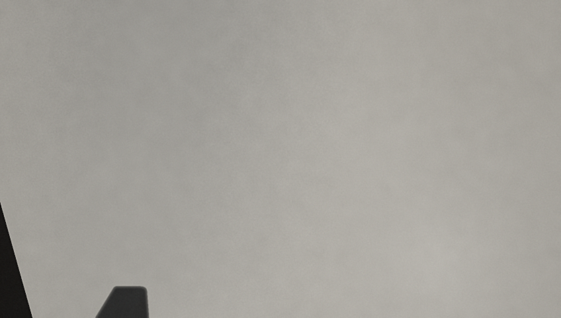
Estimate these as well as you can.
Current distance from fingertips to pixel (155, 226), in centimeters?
Something like 18.8 cm.
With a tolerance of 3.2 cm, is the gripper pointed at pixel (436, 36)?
no
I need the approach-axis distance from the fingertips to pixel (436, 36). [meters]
Roughly 0.111 m ahead of the tips.
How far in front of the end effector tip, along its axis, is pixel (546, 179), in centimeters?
Estimated 10.1 cm.
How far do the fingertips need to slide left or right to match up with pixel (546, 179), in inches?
Best guess: 3.5 in to the right.
